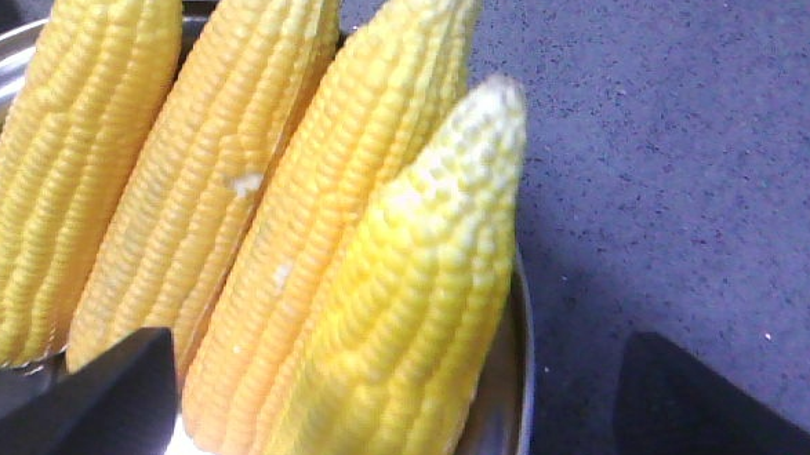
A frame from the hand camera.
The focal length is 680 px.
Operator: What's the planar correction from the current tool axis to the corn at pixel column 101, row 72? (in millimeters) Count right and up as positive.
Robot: (-92, 35)
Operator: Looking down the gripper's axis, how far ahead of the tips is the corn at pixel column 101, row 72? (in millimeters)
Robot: 113
